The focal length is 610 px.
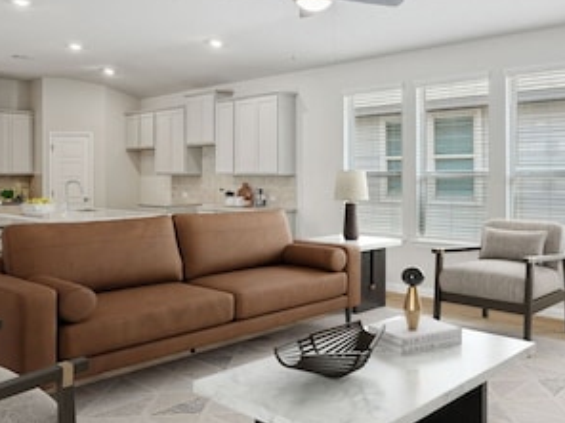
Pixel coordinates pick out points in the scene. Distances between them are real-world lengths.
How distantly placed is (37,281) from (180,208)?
583 cm

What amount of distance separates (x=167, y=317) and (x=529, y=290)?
246cm

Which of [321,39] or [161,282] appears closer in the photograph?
[161,282]

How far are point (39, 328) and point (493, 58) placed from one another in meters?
4.44

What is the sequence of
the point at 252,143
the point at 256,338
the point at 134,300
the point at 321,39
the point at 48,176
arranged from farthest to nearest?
the point at 48,176
the point at 252,143
the point at 321,39
the point at 256,338
the point at 134,300

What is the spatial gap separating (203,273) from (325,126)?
3.25 meters

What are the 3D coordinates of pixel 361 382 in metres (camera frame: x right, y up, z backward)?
(0.32, -0.67, -2.46)

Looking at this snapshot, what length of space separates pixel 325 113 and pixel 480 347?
15.3 ft

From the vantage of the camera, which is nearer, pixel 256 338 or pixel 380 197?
pixel 256 338

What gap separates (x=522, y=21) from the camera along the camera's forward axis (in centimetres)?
499

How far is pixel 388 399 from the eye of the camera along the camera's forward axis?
227 centimetres

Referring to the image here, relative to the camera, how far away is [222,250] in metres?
4.57

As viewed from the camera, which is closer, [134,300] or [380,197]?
[134,300]

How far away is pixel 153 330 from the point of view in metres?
3.51

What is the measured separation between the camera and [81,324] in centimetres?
326

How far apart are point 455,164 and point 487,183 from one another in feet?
1.36

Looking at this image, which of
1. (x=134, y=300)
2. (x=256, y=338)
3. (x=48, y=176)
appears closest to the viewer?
(x=134, y=300)

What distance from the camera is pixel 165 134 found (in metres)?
9.36

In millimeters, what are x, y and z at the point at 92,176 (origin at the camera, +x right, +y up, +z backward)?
(-2944, 578, -9803)

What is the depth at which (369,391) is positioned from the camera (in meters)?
2.35

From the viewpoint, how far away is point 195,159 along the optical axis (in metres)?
9.12

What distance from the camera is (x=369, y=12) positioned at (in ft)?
16.9

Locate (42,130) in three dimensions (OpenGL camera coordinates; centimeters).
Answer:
(-354, 123, -933)
